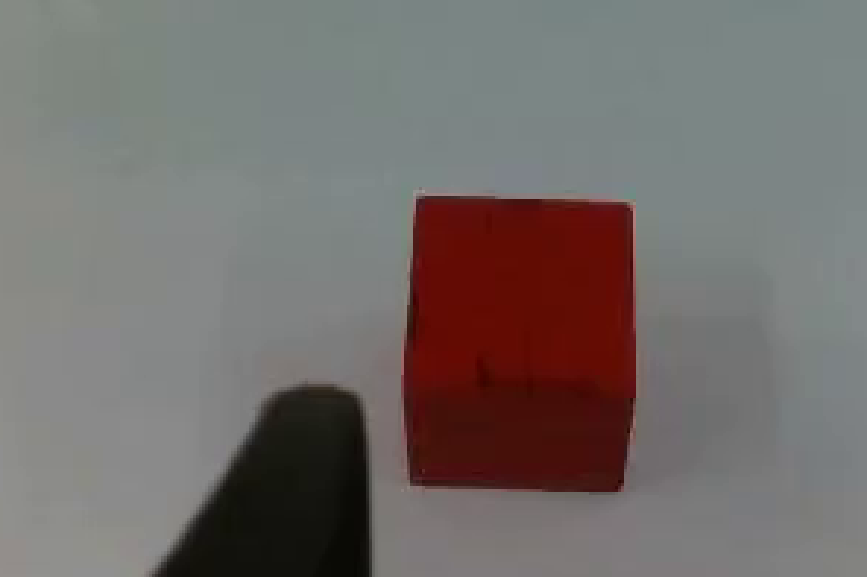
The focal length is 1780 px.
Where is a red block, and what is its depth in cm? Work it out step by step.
Position in the image: (522, 320)
Endpoints: (516, 488), (525, 204)
Span in the image = sqrt((525 - 516)^2 + (488 - 204)^2) = 284 px
Physical span: about 6.6 cm
Depth = focal length * physical span / span in the image = 1780 * 6.6 / 284 = 41.4 cm
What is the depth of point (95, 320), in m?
0.45
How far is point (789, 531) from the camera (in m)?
0.41
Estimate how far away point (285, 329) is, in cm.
44.3
